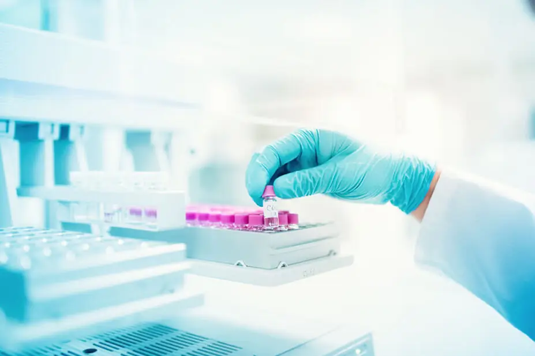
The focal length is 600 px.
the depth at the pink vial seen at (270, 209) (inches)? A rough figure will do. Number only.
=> 18
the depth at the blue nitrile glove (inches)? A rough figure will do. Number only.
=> 19
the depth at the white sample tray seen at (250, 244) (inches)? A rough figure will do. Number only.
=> 16
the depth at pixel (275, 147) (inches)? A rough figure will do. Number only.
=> 19
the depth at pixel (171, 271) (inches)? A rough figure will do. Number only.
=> 15
